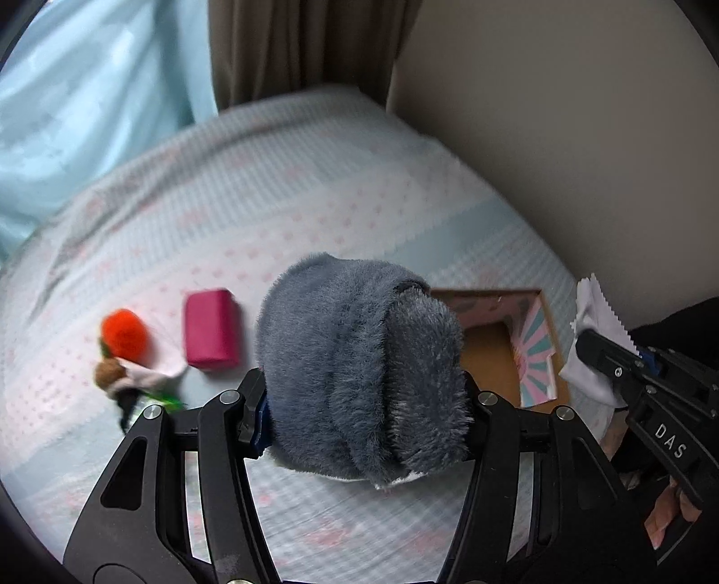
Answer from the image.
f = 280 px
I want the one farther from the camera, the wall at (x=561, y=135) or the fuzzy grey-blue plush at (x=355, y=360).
wall
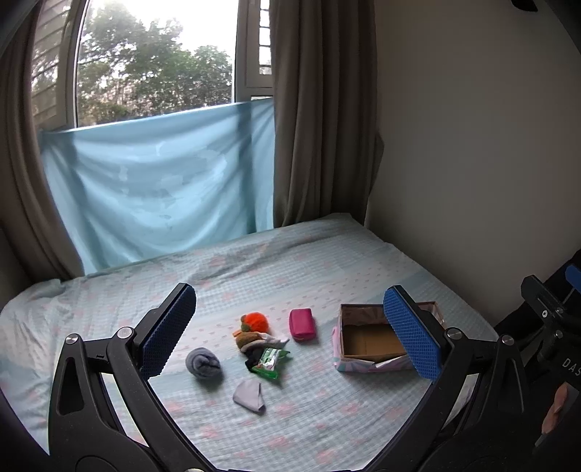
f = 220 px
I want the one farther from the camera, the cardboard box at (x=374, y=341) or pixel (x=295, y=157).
pixel (x=295, y=157)
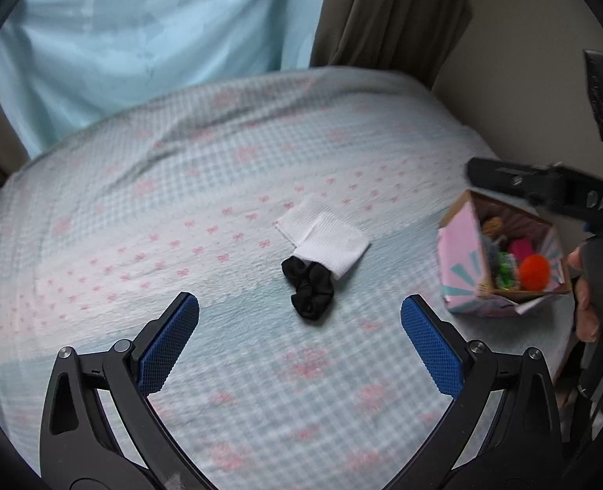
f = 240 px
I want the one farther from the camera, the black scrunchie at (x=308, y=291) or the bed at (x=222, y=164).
bed
